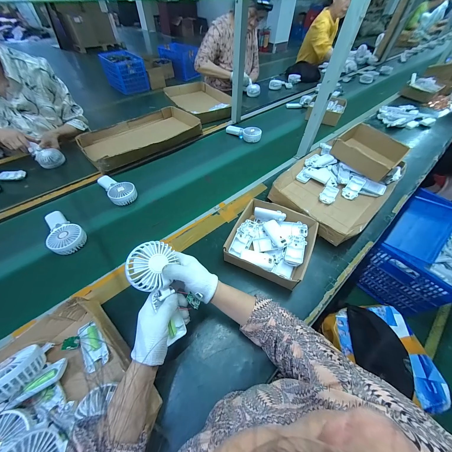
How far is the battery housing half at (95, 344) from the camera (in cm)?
40.8
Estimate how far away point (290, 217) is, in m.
0.521
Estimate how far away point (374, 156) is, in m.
0.702
